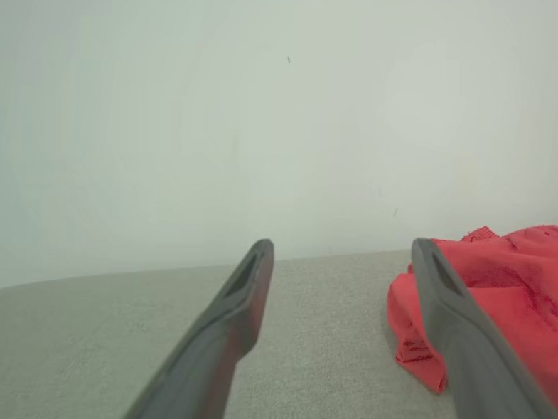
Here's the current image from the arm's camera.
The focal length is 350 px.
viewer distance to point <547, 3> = 50.3 cm
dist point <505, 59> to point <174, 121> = 53.3 cm
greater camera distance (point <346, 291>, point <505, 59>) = Point <505, 59>
